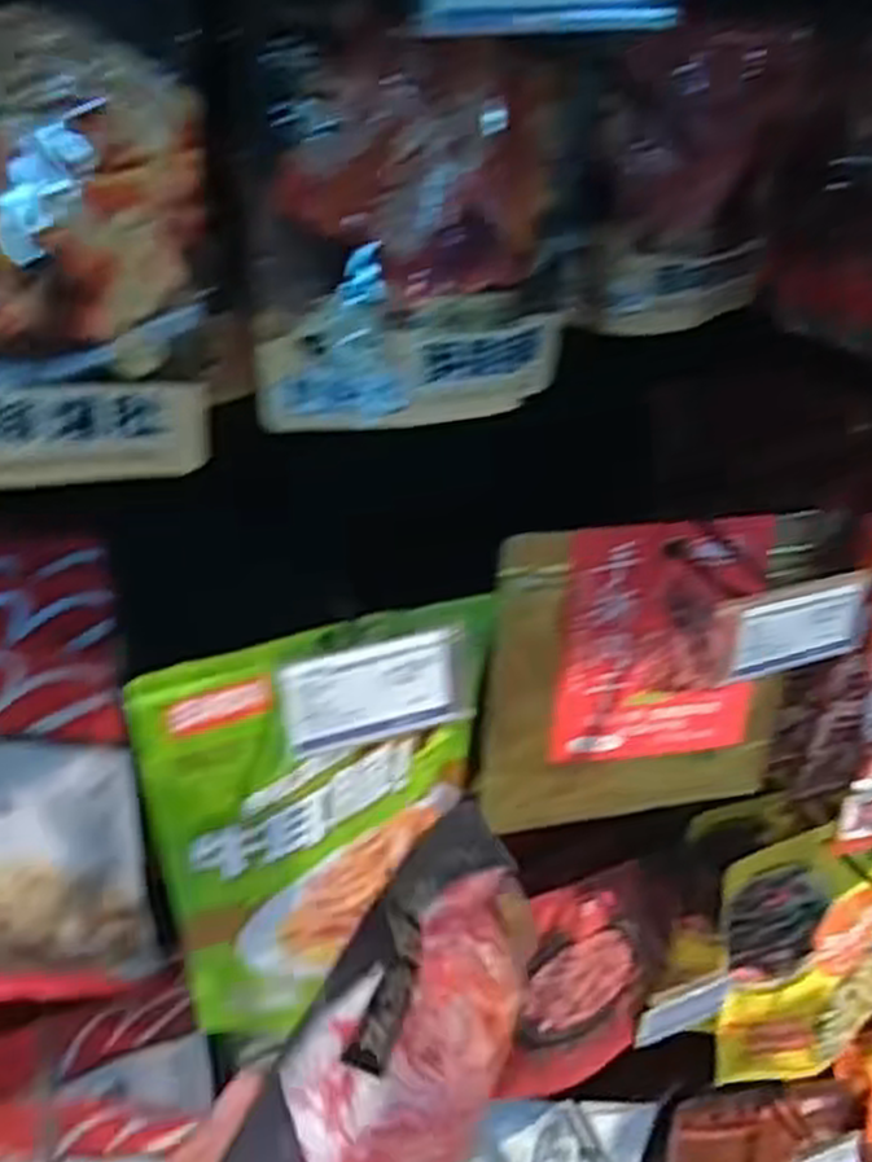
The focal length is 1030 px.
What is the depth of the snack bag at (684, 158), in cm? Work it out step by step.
Edge pixels: (718, 19), (662, 335)
Actual span ≈ 16.0 cm
Span in pixels = sqrt((718 - 662)^2 + (335 - 19)^2) = 321 px
Depth = focal length * actual span / span in pixels = 1030 * 16.0 / 321 = 51.3 cm
